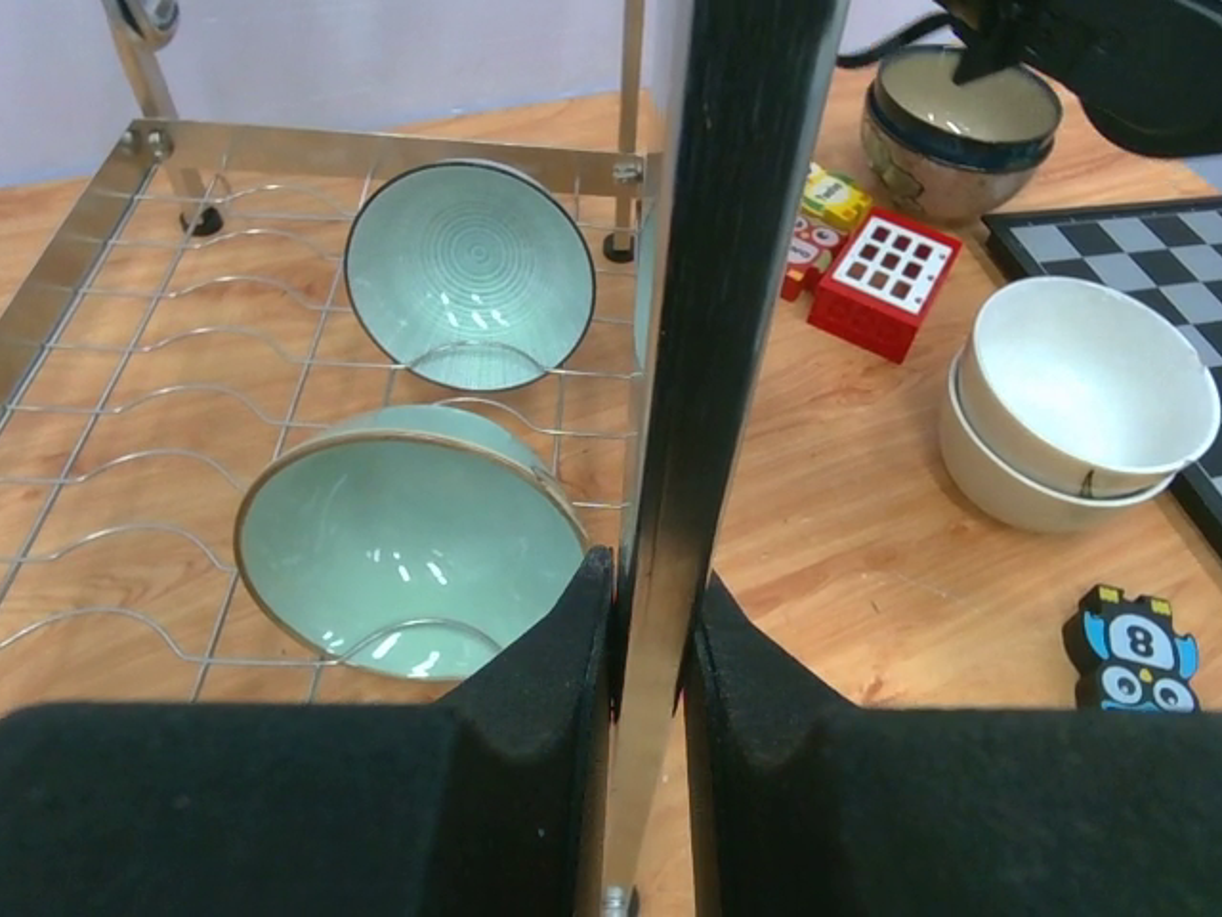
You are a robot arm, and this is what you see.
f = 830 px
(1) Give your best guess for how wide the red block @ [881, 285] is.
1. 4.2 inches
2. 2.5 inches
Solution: 2
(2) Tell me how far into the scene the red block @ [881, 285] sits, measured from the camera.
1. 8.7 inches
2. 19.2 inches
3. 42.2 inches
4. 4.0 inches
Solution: 2
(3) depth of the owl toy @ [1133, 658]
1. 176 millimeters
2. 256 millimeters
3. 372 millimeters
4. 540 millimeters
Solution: 3
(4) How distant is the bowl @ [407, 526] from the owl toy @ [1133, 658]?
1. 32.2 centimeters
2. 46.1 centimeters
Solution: 1
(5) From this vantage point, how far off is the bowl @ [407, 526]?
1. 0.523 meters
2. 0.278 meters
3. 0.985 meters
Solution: 2
